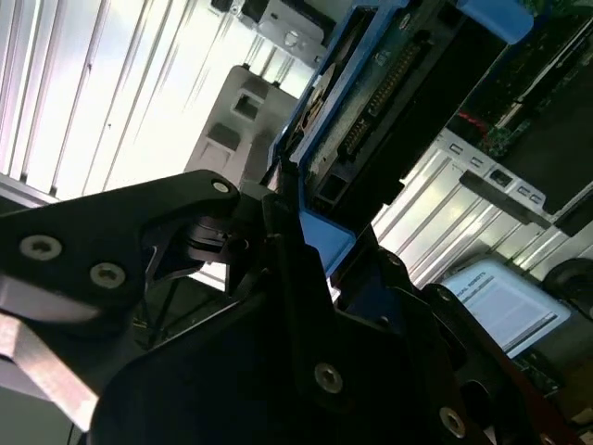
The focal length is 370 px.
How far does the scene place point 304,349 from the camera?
0.067m

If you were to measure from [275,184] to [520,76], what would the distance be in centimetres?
34.9

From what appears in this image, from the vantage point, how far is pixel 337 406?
0.061 meters

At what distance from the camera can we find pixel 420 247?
557 mm

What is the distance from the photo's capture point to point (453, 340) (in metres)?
0.106

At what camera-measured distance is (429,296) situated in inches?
4.70

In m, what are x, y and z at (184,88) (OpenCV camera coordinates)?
(-0.131, -0.158, 0.437)

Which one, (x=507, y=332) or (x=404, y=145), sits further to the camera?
(x=507, y=332)

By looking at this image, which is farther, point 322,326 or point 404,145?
point 404,145

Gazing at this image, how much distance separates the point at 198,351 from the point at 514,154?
0.476 m

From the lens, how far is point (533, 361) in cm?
182.0

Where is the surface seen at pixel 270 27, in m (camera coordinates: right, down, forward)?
(-0.017, -0.132, 0.249)

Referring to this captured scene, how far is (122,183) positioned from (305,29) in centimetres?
36.2

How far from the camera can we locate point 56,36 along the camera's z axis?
1.343 feet

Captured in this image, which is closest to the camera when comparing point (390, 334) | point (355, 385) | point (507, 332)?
point (355, 385)

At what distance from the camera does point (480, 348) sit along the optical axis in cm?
10.1

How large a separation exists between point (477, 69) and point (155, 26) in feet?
1.321
